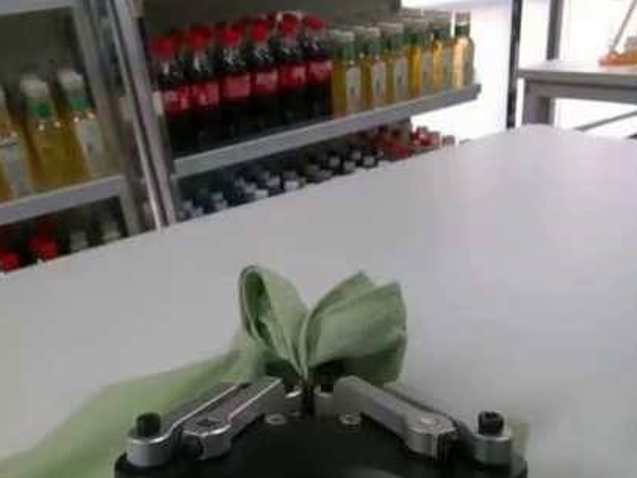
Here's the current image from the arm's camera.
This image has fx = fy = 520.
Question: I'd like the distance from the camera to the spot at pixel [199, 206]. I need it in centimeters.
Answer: ~126.4 centimeters

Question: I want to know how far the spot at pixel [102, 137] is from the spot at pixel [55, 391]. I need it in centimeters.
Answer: ~76.5 centimeters

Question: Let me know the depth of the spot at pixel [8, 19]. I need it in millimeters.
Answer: ~1117 millimeters

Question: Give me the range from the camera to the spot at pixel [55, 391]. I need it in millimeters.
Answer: ~327 millimeters

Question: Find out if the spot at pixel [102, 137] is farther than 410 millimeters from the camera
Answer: yep

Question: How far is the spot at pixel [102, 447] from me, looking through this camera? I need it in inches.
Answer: ~11.0 inches

